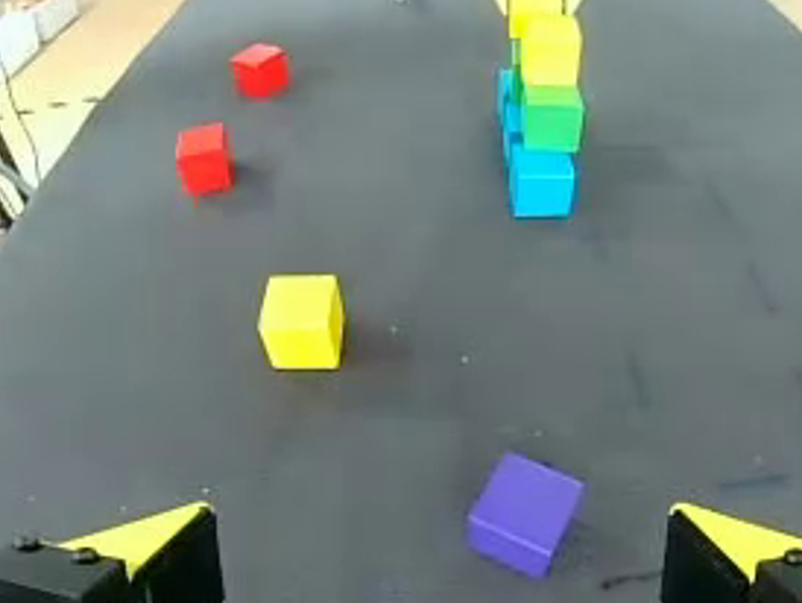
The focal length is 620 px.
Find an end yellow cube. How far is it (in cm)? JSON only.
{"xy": [305, 317], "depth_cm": 24.9}
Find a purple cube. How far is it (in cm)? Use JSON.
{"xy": [525, 507], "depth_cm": 19.2}
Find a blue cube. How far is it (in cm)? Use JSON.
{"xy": [540, 174], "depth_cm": 31.9}
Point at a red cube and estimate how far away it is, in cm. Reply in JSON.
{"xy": [259, 68], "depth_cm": 41.7}
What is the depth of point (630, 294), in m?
0.296
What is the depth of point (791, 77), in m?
0.463
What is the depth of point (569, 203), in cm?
33.0
